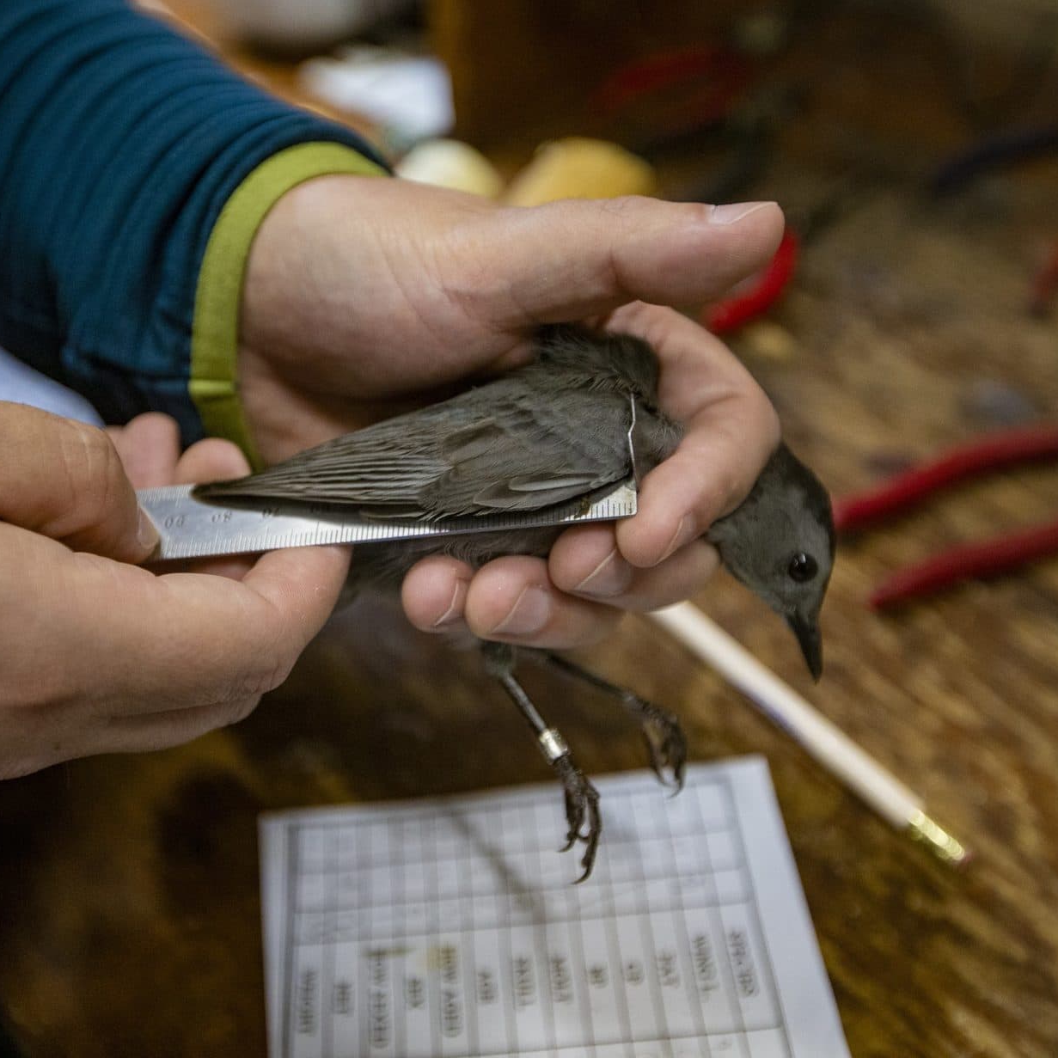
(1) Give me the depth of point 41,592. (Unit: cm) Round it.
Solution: 21 cm
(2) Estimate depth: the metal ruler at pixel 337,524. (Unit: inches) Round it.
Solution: 11 in
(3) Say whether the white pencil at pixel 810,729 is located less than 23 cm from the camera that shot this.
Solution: No
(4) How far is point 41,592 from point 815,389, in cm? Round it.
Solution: 28 cm
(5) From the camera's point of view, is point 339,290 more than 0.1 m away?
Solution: Yes
